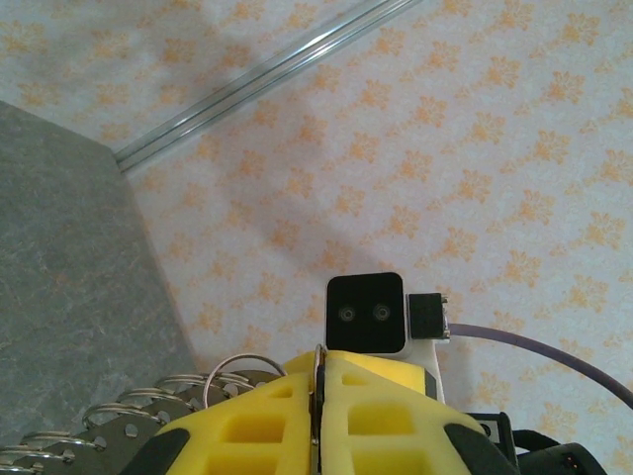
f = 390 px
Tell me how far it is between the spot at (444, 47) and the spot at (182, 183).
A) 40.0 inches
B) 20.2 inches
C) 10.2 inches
B

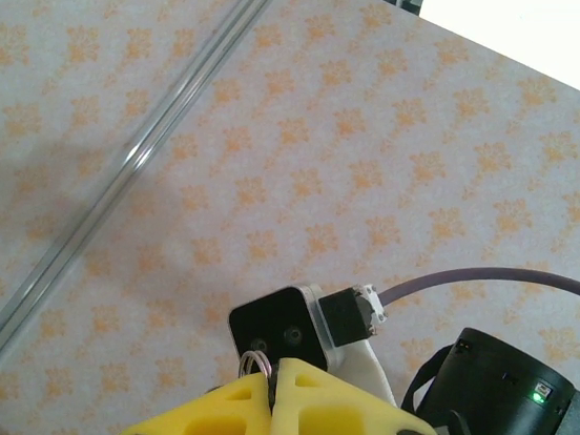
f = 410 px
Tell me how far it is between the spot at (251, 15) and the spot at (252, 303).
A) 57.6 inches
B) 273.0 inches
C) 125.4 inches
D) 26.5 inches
D

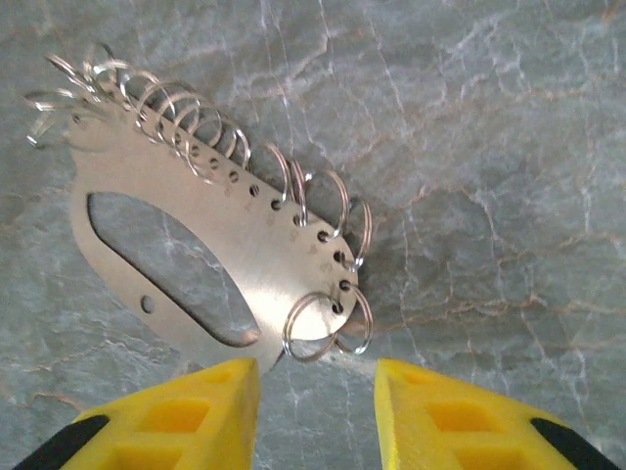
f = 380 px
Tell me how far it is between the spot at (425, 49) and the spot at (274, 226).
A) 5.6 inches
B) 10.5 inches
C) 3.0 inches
C

